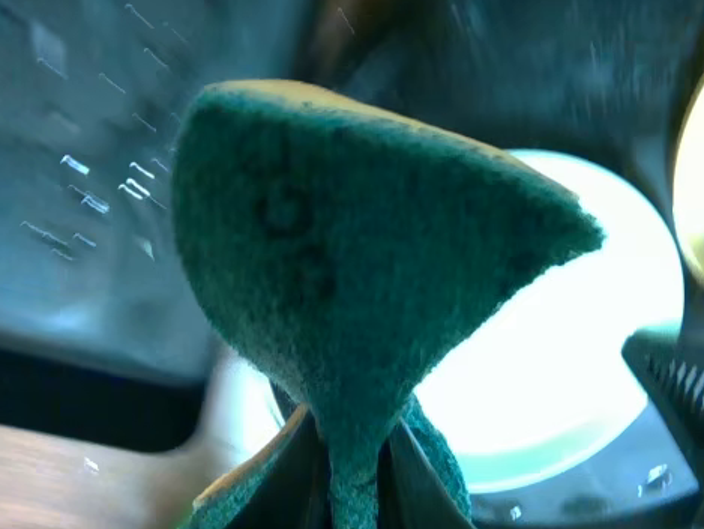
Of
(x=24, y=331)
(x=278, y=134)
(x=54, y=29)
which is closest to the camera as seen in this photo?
(x=278, y=134)

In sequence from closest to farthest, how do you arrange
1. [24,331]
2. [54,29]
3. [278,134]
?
[278,134]
[54,29]
[24,331]

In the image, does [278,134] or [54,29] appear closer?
[278,134]

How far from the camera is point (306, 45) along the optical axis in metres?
0.203

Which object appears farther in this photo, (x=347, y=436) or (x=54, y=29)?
(x=54, y=29)

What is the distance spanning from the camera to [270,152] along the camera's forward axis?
0.222 feet

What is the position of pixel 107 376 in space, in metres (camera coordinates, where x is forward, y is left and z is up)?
(0.260, 0.131, -0.060)

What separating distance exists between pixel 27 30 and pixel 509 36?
0.649 ft

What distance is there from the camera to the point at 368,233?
0.068 meters

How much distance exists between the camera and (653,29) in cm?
20.5

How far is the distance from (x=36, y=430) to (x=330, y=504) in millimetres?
203

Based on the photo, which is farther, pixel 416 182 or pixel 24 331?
pixel 24 331

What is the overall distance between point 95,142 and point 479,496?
0.959ft

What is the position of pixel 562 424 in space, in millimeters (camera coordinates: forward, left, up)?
(284, -123, -94)

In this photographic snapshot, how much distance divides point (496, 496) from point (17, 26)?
1.147 ft

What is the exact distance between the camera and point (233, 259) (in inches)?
3.02

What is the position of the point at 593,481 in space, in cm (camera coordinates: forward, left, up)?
(30.6, -15.3, -13.7)

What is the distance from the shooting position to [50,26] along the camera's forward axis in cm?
19.5

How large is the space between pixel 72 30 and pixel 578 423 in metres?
0.322

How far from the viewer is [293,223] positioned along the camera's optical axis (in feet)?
0.227

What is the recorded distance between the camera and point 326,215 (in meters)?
0.068

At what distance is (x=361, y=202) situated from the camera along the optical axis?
67 mm

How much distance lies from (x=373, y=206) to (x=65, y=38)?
0.196 meters
